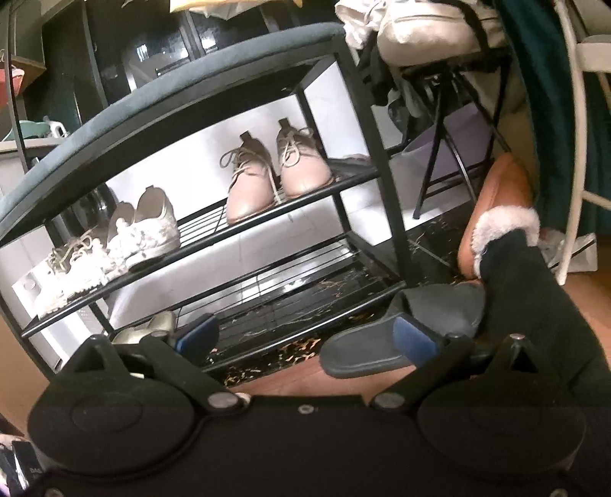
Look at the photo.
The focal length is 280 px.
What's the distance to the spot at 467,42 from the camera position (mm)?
It's about 306 mm away.

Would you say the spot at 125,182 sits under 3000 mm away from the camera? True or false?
True.

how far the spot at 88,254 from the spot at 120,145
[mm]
The distance is about 235 mm.

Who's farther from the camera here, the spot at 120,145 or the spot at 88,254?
The more distant is the spot at 88,254.

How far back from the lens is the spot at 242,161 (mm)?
Around 437 mm.

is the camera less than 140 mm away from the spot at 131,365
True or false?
True.

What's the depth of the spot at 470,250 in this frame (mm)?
Roughly 430 mm.

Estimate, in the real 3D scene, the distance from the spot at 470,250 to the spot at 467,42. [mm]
roughly 352 mm

